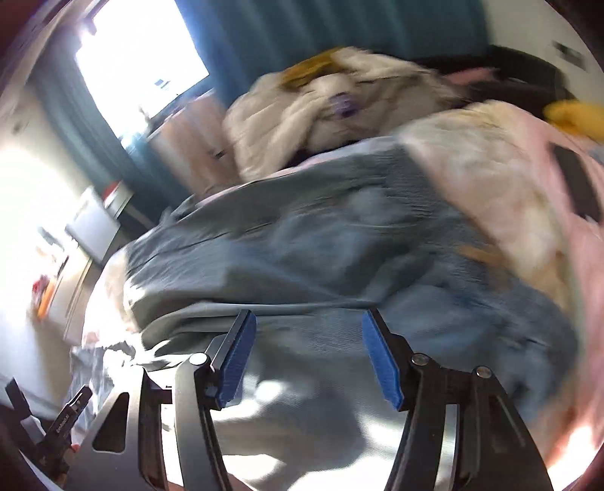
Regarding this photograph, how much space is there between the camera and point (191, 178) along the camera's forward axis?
1420mm

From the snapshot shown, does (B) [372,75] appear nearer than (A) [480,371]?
No

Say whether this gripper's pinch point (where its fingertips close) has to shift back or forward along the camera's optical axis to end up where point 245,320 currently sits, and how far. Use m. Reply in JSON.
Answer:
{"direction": "back", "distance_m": 0.022}

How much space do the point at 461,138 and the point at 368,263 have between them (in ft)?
0.962

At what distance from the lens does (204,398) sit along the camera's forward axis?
0.202 ft

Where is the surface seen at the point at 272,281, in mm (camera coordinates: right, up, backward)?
(-38, -30, -252)

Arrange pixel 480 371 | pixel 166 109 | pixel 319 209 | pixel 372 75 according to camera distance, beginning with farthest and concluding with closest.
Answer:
1. pixel 166 109
2. pixel 372 75
3. pixel 319 209
4. pixel 480 371

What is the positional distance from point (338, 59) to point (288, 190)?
0.726 meters

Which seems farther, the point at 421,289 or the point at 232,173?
the point at 232,173

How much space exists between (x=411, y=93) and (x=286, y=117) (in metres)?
0.462

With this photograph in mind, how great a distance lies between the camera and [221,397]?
0.065m

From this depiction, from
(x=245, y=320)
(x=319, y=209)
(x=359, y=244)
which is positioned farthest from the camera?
(x=319, y=209)

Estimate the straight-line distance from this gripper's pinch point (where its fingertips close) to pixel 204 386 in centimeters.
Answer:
7.4

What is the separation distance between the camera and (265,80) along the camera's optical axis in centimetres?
85.6

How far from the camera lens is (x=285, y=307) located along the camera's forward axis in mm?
229

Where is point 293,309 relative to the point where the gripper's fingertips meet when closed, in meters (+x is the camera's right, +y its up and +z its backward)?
(-0.015, -0.019, -0.099)

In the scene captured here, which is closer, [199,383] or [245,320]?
[199,383]

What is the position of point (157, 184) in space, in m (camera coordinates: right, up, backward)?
(-1.041, 0.482, -1.317)

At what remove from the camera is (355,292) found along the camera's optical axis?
0.227 metres

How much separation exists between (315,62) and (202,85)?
77.3 centimetres

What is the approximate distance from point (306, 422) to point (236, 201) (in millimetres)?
298

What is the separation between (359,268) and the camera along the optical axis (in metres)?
0.234

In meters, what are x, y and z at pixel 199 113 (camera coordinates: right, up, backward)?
(-0.577, 0.759, -0.980)

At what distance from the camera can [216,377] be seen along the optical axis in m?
0.071

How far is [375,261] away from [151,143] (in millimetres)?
1674

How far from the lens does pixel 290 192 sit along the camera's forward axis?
316 millimetres

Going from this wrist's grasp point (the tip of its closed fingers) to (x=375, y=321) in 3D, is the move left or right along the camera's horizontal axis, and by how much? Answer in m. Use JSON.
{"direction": "right", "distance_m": 0.031}
